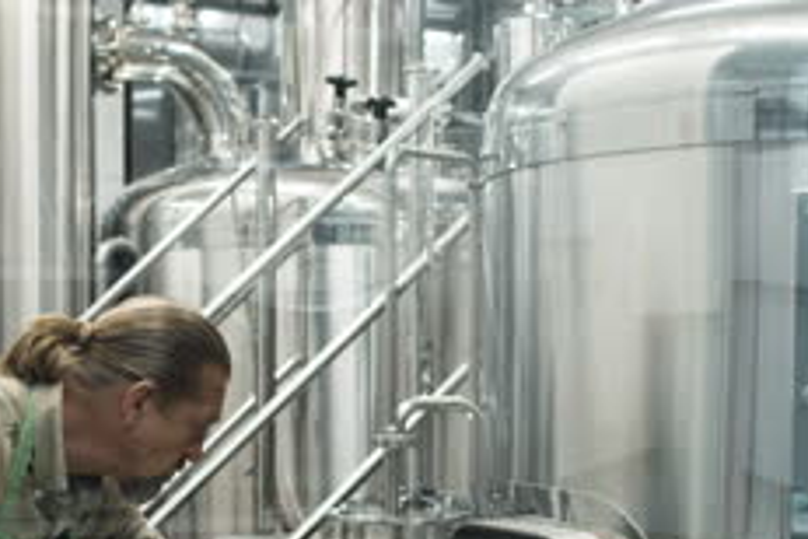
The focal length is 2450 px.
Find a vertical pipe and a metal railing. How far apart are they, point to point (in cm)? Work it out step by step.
Vertical pipe: at (264, 327), depth ~ 491.3 cm
Metal railing: at (267, 407), depth ~ 478.8 cm
Offset across the image ~ 16.5 cm
Depth offset = 491.3 - 478.8 = 12.5 cm
Total distance = sqrt(offset across the image**2 + depth offset**2) = sqrt(16.5**2 + 12.5**2) = 20.7 cm
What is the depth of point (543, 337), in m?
4.135
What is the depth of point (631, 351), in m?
3.956
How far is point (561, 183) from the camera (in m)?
4.058
